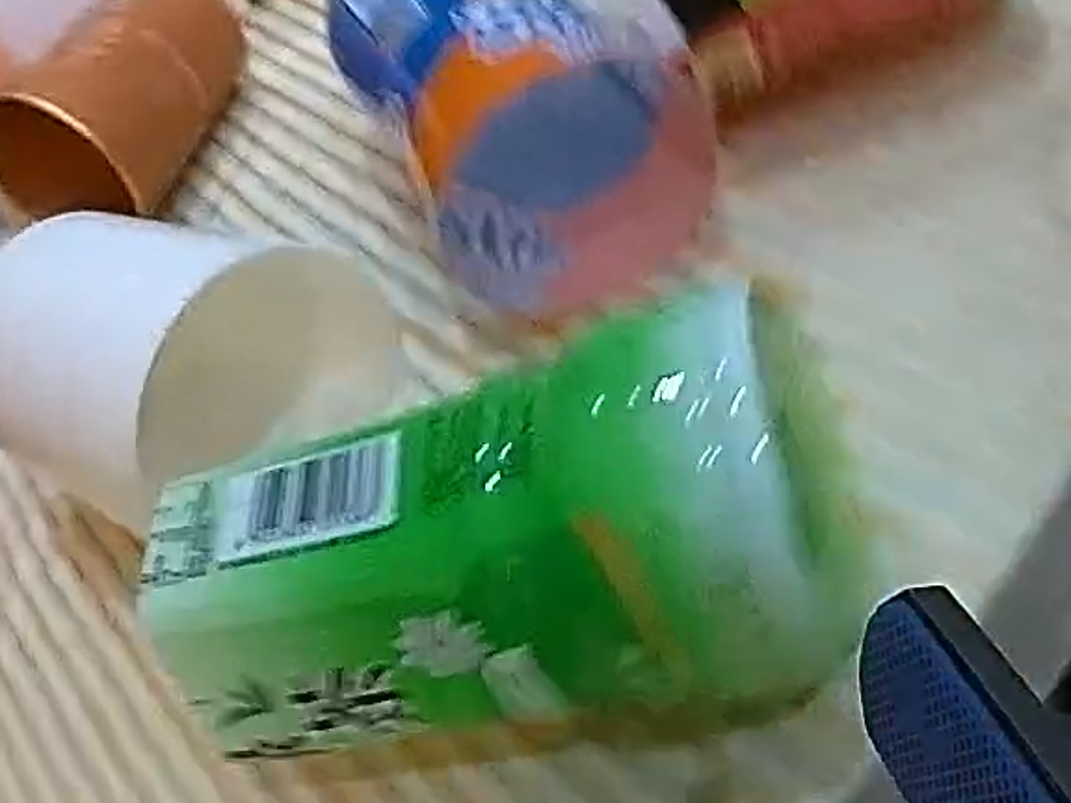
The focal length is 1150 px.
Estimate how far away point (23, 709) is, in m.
0.270
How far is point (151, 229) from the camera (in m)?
0.264
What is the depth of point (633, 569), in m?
0.154
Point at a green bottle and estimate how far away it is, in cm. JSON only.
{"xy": [631, 525], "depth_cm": 15.3}
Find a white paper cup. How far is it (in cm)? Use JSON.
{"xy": [125, 357], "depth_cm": 22.2}
